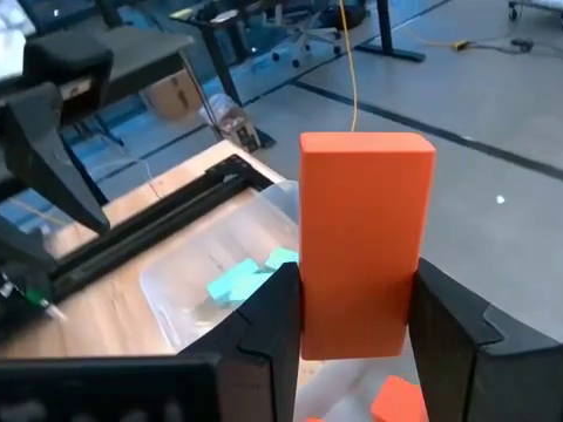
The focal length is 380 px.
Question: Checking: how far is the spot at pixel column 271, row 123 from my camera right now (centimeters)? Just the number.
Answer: 281.3

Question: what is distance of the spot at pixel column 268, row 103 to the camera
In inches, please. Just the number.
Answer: 122.4

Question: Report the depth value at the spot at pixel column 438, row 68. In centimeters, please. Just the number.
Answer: 278.3

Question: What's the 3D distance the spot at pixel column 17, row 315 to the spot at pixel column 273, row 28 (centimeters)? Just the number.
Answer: 361.1

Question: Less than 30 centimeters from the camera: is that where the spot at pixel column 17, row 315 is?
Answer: no

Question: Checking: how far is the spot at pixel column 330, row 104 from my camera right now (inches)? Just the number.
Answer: 110.1

